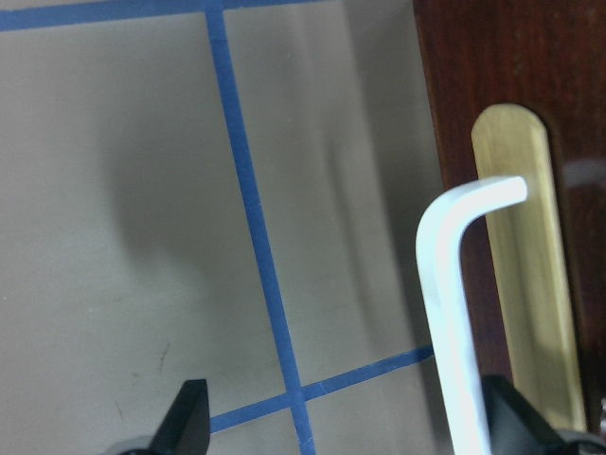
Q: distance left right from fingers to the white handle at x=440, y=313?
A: right 3.2 cm
